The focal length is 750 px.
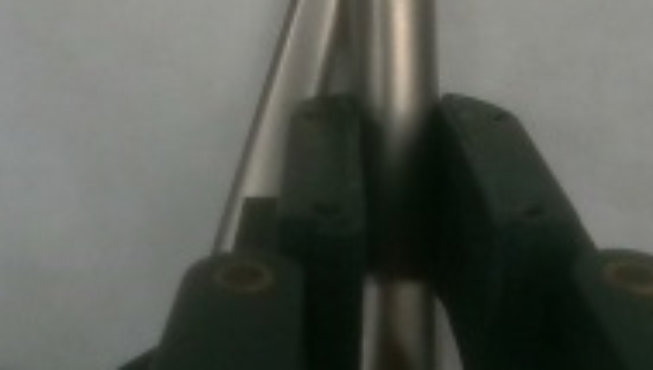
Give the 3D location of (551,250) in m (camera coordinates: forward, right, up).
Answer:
(0.069, 0.020, -0.006)

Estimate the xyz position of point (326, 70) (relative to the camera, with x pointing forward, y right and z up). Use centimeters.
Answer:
(9.1, 0.0, 1.4)

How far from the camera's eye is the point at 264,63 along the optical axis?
10.5 cm

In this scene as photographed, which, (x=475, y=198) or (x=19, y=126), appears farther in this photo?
(x=19, y=126)

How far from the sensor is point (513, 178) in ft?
0.246

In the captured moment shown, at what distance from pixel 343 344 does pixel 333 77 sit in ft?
0.110

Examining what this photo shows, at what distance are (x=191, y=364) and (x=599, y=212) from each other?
0.248 ft

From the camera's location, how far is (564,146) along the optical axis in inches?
4.36

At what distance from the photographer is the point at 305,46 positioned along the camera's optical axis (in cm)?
9.3

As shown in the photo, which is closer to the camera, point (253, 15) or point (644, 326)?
point (644, 326)

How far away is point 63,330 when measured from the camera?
117mm

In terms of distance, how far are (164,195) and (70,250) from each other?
17 mm

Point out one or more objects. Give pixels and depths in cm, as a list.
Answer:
- fork handle [395,15]: 8.5 cm

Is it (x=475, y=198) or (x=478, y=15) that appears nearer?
(x=475, y=198)

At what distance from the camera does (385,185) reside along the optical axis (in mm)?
88

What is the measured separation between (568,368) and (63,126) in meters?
0.078

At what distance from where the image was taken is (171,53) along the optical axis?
10.8cm

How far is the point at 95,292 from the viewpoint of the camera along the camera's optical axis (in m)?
0.116
